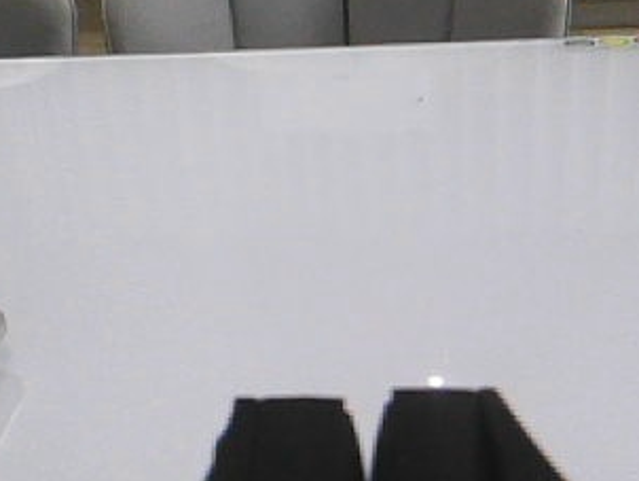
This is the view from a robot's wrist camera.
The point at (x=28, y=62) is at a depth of 0.873 m.
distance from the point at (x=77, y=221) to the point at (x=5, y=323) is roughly 0.140 m
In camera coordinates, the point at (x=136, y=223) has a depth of 0.596 m.
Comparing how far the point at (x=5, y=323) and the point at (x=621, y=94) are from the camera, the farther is the point at (x=621, y=94).
